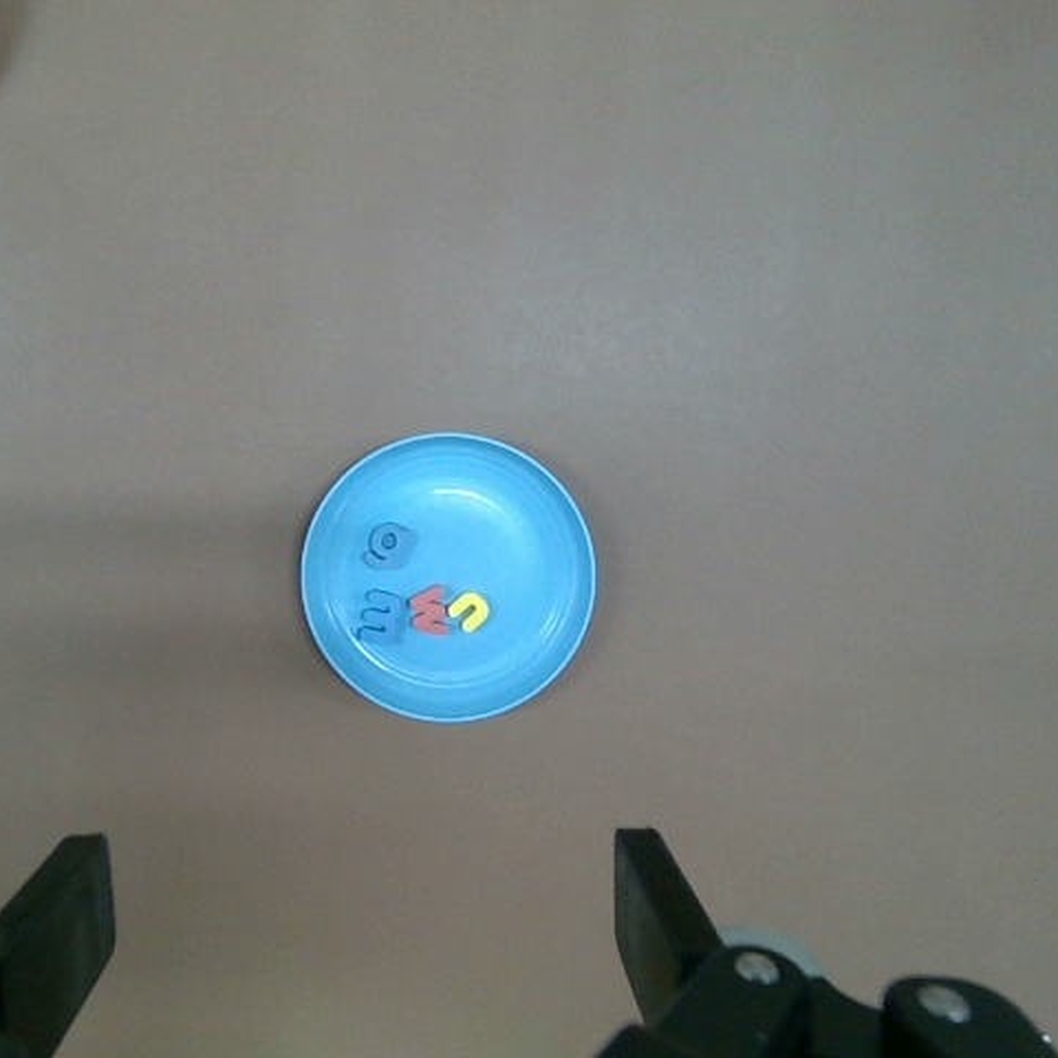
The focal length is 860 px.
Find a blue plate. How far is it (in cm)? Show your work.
Position in the image: (448, 571)
Opposite edges: (300, 578), (594, 578)
Span in pixels = 594 - 300 = 294 px
True span: about 19.7 cm
Depth = focal length * true span / span in pixels = 860 * 19.7 / 294 = 57.6 cm
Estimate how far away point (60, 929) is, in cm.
12.7
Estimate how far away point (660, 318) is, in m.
0.564
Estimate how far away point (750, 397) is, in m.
0.570
